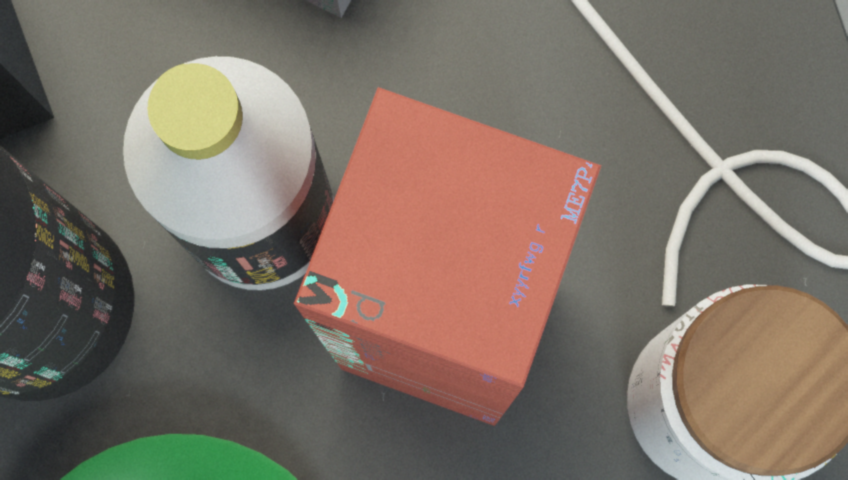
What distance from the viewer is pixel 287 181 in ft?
1.64

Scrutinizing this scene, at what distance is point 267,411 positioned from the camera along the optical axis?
0.61 meters

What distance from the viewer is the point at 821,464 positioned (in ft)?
1.66

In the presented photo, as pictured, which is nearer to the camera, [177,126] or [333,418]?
[177,126]

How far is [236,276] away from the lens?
0.58m

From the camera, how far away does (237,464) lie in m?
0.59

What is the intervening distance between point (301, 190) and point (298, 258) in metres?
0.08

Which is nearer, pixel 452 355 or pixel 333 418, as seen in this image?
pixel 452 355

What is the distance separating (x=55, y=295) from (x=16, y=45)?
0.16 m

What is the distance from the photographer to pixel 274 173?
0.49 m

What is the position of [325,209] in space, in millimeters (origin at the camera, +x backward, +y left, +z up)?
(-580, 41, 13)

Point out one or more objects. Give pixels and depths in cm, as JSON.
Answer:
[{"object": "jar", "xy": [744, 387], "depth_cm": 49.3}]

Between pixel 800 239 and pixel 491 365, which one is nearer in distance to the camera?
pixel 491 365

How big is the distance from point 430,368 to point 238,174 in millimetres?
98

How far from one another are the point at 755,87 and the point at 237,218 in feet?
0.88

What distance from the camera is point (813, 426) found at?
1.608 ft

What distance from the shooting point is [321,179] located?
55.1 centimetres

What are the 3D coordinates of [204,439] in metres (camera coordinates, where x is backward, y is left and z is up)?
(-0.587, 0.094, -0.085)
